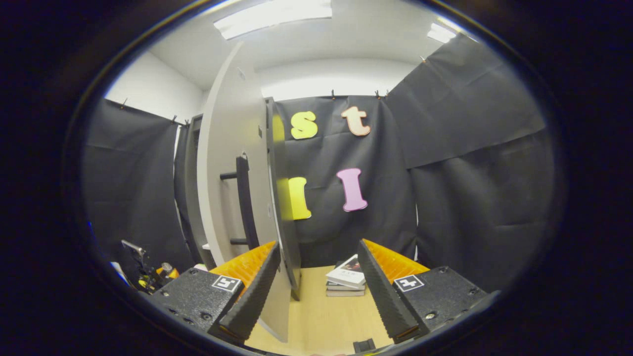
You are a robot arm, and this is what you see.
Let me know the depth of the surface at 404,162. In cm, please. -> 93.7cm
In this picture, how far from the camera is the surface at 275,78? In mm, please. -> 1302mm
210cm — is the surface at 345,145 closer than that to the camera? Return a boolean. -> true
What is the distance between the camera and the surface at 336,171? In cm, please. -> 101.6cm
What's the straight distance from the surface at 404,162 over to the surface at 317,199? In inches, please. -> 25.2in
